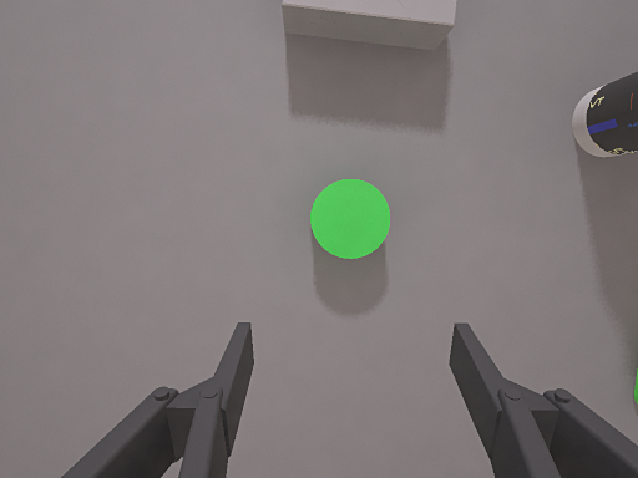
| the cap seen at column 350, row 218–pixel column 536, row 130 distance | 15.4 cm |
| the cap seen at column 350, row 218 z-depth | 26.8 cm |
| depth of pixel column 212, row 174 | 29.2 cm |
